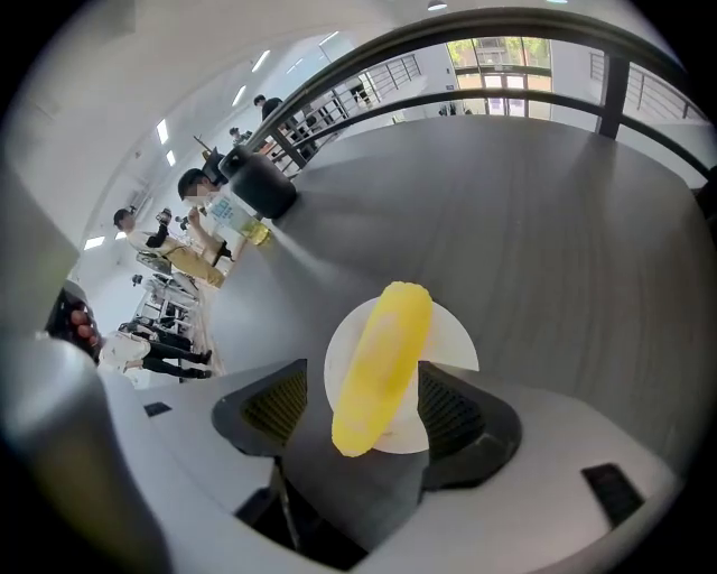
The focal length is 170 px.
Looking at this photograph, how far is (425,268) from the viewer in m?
0.185

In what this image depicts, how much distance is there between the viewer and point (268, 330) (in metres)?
0.279

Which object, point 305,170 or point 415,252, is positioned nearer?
point 415,252

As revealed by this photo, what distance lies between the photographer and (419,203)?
22.6 cm

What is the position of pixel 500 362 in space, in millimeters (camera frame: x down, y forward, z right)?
(67, 114, 121)

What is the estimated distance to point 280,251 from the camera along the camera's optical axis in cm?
36.5

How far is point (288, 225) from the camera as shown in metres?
0.400

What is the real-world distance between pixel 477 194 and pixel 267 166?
1.559 feet

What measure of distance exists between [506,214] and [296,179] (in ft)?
2.042

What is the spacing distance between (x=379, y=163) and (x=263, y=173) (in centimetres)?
29.2

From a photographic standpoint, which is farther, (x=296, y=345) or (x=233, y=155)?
(x=233, y=155)

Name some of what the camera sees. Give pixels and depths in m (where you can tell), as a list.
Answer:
- plate (457, 338): 0.136 m
- corn cob (384, 359)

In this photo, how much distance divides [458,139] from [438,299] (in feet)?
1.066

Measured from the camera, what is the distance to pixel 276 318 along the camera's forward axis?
0.280 meters

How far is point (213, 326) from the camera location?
421 millimetres

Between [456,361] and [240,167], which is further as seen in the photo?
[240,167]

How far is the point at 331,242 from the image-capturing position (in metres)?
0.287

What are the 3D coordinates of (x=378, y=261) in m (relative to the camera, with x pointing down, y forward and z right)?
(-0.030, 0.221, 0.025)
